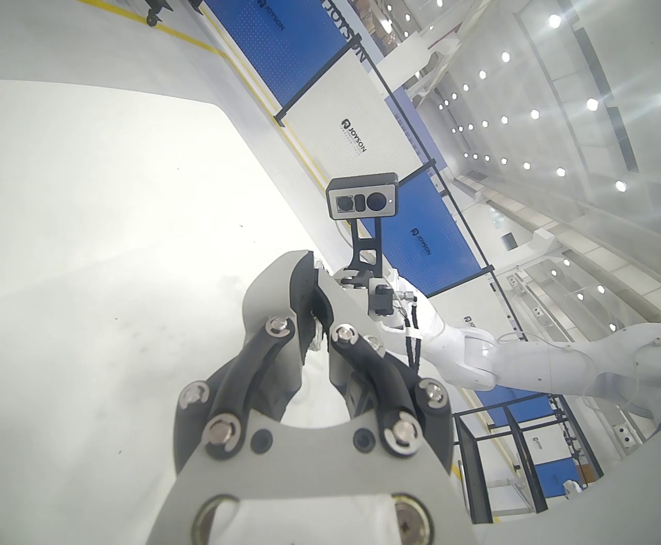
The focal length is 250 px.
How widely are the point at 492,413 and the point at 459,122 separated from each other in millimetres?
6643

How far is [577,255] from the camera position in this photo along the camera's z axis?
13.565 ft

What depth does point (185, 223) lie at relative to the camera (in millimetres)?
361

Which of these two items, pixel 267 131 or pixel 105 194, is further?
pixel 267 131

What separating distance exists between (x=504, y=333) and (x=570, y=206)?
3.49 meters

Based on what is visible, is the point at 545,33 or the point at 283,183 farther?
the point at 545,33

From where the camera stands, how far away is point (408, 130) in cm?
248.5

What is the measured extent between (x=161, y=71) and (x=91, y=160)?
1.89m

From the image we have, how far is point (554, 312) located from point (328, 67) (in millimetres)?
5337

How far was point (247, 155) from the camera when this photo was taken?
0.59m

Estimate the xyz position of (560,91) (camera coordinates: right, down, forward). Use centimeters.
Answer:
(390.9, -296.6, 360.1)

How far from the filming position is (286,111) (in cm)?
268.0

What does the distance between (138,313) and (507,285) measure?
6000 millimetres

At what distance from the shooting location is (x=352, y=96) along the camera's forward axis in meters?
2.44

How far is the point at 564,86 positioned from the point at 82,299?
19.798ft

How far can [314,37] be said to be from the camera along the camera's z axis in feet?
7.47

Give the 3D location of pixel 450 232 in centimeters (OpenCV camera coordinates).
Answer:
(151.1, -47.0, 285.4)

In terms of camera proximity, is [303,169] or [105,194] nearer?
[105,194]

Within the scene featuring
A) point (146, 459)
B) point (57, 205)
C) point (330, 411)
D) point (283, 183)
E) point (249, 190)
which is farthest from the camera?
point (283, 183)

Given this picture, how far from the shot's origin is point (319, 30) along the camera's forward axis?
2.23 meters

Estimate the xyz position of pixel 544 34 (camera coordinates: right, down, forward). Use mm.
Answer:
(3436, -3660, 3269)

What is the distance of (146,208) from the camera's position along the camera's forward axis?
31.9 cm

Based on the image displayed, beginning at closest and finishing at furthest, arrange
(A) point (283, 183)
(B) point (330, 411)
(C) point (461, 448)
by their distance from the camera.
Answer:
1. (B) point (330, 411)
2. (C) point (461, 448)
3. (A) point (283, 183)
